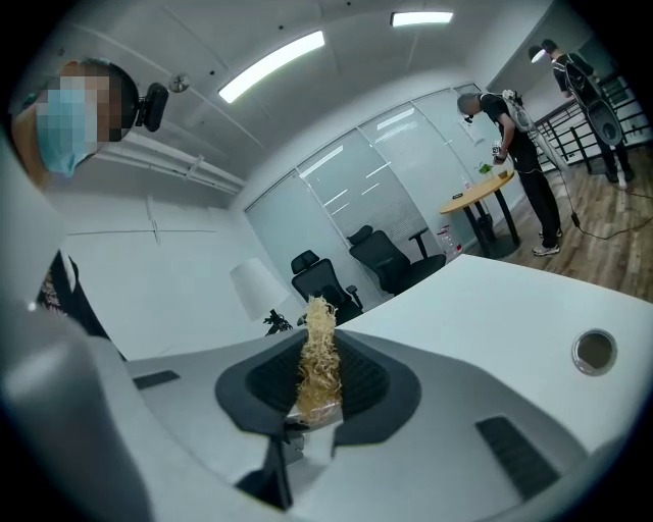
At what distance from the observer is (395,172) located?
1845 mm

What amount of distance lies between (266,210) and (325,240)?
1043 millimetres

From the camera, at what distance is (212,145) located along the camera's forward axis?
65.50 inches

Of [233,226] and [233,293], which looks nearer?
[233,293]

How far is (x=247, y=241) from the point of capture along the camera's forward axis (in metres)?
2.363

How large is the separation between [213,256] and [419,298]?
207.8 centimetres

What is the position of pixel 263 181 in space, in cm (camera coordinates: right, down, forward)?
(-96.6, -116.6, 220.8)

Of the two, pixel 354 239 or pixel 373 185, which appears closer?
pixel 354 239

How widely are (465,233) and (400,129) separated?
1.763 m

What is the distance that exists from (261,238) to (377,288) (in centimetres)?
189.2

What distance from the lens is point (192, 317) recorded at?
1.068 meters

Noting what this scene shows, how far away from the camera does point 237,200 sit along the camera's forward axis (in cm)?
233.2

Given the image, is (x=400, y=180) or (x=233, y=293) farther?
(x=400, y=180)

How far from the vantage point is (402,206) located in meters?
1.881

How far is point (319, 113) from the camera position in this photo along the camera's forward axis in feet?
6.282

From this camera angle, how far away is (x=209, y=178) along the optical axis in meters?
1.688

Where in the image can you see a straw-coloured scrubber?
(318, 347)

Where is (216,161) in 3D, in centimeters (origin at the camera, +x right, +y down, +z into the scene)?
(-186.5, -162.6, 209.2)
